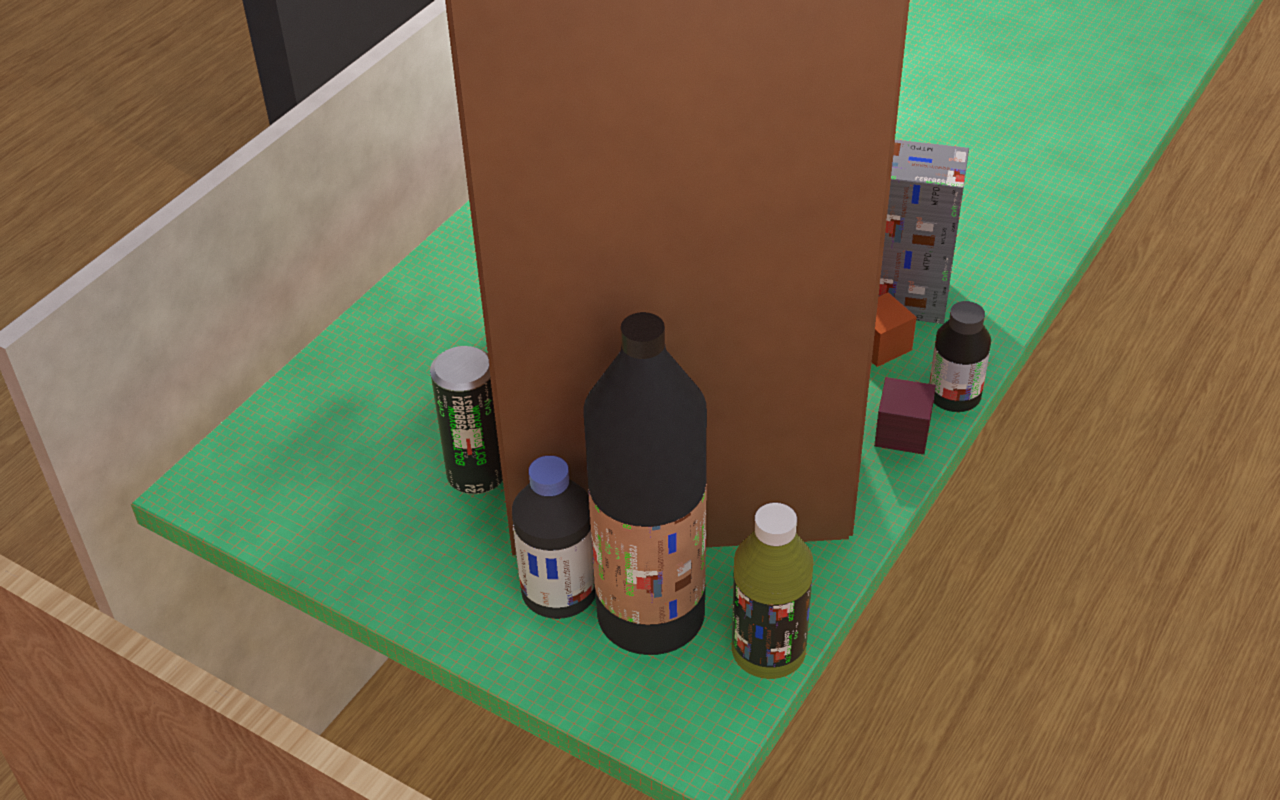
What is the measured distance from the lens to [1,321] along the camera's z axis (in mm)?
2595

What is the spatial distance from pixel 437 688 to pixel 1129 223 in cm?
141.1

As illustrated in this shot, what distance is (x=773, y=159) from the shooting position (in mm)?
1089

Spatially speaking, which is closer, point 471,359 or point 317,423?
point 471,359

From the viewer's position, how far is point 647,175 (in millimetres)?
1092

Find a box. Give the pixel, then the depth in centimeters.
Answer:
[923, 226], 148.3 centimeters

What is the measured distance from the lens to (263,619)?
181.8 cm

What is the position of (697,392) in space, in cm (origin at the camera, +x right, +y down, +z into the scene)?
(4.1, -0.5, 115.0)

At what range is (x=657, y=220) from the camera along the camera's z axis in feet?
3.673

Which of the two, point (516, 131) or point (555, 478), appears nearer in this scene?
point (516, 131)

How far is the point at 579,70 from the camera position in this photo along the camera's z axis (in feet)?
3.384

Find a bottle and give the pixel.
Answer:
(554, 541)

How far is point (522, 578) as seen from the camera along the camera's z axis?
130.5cm

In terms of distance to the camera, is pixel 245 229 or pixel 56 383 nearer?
pixel 56 383

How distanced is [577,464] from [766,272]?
9.33 inches

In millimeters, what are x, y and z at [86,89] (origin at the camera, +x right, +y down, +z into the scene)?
(-1042, -585, 3060)

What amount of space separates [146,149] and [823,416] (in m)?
2.002

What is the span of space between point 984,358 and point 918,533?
0.834 m

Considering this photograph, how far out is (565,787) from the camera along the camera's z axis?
196.4cm
